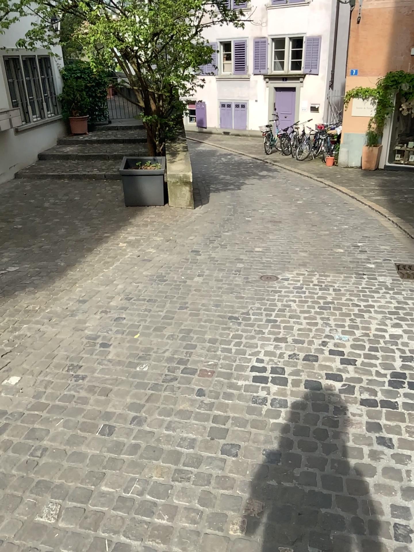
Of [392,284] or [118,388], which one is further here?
[392,284]

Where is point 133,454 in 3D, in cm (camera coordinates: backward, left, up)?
(-216, 34, -87)

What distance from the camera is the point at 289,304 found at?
3.74 meters

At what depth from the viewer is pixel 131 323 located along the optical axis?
3.47 metres

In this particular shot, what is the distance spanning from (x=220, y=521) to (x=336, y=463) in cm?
61

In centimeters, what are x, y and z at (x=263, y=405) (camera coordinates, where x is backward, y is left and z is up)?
(-249, -31, -73)

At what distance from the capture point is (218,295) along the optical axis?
3949 mm

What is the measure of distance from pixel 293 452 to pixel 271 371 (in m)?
0.70

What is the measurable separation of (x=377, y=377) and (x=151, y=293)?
6.69 feet

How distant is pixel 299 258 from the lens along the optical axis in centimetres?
485

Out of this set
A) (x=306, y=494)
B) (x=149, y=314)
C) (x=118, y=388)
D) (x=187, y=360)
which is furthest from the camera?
(x=149, y=314)

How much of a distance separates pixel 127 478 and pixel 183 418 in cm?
47

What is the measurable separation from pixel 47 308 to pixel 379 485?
2.79m

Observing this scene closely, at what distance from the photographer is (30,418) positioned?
243 centimetres

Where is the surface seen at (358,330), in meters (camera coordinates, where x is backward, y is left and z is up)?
(-3.27, -1.08, -0.43)

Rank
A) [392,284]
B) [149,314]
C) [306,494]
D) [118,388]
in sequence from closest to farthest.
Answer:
1. [306,494]
2. [118,388]
3. [149,314]
4. [392,284]

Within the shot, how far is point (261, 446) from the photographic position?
2189 mm

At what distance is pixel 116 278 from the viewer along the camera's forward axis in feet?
14.4

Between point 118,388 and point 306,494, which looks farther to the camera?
point 118,388

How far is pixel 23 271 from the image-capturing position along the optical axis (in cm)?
459

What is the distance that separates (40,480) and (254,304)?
7.12 ft

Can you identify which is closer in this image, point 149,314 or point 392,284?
point 149,314

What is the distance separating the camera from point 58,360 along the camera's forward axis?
2977mm
